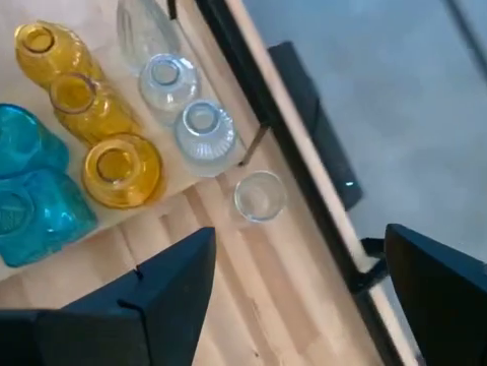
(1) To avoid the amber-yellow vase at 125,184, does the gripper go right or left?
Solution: Right
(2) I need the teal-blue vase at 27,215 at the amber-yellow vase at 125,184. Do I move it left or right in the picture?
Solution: Right
